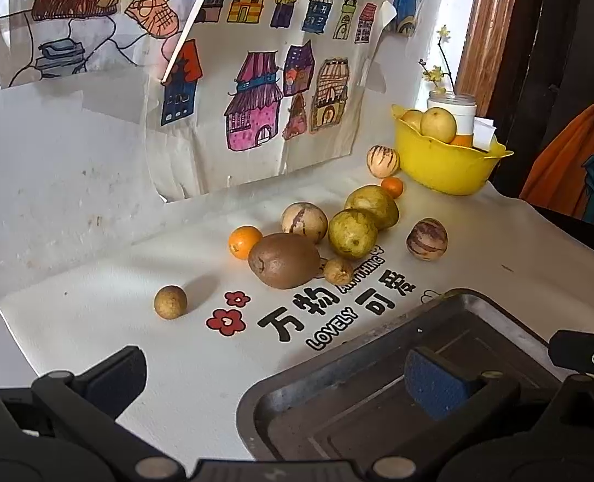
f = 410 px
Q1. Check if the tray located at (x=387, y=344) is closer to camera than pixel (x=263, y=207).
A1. Yep

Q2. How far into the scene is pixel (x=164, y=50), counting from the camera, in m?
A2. About 0.31 m.

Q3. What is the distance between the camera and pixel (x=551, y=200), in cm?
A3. 95 cm or so.

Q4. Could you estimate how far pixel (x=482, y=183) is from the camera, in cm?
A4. 62 cm from the camera.

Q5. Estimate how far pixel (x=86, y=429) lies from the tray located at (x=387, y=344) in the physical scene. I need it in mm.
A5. I get 288 mm.

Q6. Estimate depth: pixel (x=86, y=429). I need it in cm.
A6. 6 cm.

